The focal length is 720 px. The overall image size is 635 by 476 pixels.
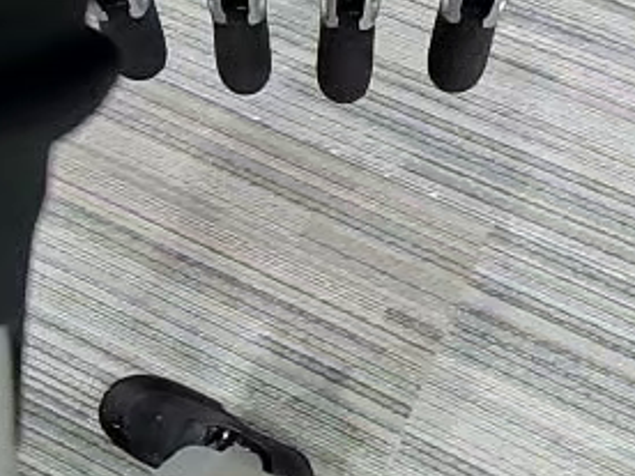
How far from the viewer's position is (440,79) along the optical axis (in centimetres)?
19.6

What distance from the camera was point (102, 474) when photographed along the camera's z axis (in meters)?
0.623

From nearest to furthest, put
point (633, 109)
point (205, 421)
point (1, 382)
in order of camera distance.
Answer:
point (1, 382), point (205, 421), point (633, 109)

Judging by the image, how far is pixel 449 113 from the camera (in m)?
0.673

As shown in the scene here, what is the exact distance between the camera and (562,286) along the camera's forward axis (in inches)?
24.84

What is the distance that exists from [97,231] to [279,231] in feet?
0.557

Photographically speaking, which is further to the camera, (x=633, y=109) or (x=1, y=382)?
(x=633, y=109)

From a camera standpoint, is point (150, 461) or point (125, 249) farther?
point (125, 249)

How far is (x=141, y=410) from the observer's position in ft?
1.966

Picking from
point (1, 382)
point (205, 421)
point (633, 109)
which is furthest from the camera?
point (633, 109)

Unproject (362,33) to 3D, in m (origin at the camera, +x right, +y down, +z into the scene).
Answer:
(0.011, -0.051, 0.179)

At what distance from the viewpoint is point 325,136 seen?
0.676m

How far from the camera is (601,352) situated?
0.617 meters

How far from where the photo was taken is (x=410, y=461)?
607mm

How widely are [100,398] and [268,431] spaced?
15.1 cm

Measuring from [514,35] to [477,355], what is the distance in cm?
30.3

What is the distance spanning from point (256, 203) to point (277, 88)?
0.380ft

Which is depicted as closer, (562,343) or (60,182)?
(562,343)

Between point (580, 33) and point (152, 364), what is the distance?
1.632 feet

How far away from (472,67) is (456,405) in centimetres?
47.2

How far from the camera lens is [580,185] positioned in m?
0.649

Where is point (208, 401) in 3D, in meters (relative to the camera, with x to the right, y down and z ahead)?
(-0.094, 0.139, 0.617)

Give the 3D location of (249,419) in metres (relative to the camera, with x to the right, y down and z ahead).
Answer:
(-0.059, 0.156, 0.623)
